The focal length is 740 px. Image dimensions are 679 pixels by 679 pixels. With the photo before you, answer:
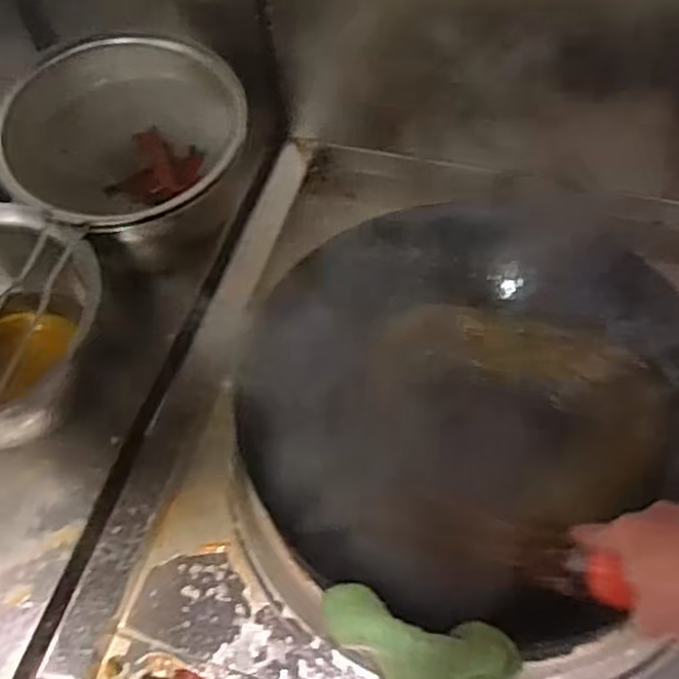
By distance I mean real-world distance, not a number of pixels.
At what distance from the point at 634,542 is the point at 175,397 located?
54.1cm

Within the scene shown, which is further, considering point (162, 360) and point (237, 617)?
point (162, 360)

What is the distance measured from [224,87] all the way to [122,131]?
0.139 metres

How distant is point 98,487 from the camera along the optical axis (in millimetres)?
796

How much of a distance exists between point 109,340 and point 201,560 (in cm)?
27.2

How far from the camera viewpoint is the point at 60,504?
77.4 cm

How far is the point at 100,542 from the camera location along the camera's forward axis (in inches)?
29.03

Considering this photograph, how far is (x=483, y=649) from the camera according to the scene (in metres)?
0.507

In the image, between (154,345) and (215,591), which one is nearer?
(215,591)

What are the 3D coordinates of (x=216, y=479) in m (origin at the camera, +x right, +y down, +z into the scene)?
(-0.140, 0.161, 0.837)

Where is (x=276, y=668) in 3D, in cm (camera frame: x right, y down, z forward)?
(-6.1, 32.1, 70.5)

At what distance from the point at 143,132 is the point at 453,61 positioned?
1.316ft

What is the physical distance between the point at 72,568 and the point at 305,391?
1.003ft

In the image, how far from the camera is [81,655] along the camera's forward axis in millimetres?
700

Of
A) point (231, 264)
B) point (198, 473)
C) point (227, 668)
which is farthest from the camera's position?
point (231, 264)

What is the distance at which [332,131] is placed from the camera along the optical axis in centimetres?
101.9

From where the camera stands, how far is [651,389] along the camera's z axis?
0.710 meters

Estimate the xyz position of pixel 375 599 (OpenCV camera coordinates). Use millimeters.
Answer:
(27, 191, 531)

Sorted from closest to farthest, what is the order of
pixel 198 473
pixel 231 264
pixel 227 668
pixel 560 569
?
pixel 560 569
pixel 227 668
pixel 198 473
pixel 231 264

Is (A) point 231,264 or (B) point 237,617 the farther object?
(A) point 231,264

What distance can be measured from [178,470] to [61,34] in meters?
0.626

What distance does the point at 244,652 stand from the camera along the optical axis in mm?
716

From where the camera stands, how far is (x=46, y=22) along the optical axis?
1.018m
